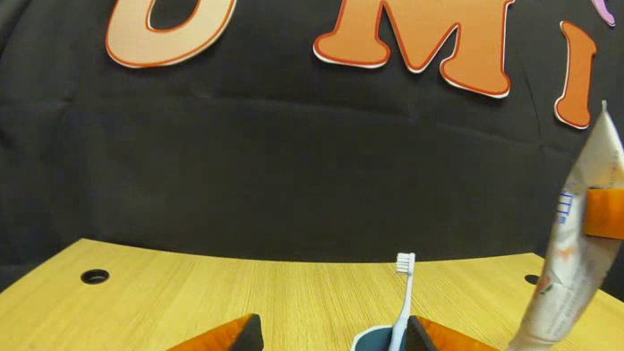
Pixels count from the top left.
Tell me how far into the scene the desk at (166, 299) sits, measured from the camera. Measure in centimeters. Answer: Somewhere near 36.5 centimeters.
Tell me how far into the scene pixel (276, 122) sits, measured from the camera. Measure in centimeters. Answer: Somewhere near 46.4 centimeters.
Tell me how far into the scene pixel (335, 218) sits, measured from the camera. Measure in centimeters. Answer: Somewhere near 51.3 centimeters.
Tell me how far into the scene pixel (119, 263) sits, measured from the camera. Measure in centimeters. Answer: Somewhere near 43.3 centimeters.
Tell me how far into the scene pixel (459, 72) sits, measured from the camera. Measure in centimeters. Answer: Somewhere near 45.2 centimeters.
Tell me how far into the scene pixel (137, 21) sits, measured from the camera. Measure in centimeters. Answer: Somewhere near 37.9 centimeters.
